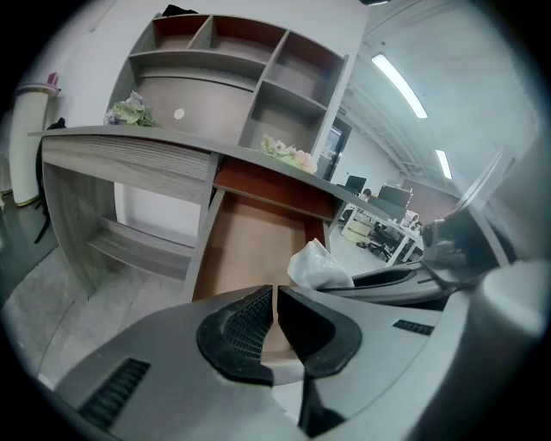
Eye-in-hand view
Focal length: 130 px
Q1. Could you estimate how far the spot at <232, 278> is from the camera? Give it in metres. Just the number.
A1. 0.184

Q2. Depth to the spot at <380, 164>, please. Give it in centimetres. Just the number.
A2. 344.4

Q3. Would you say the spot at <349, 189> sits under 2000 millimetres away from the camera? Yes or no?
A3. no

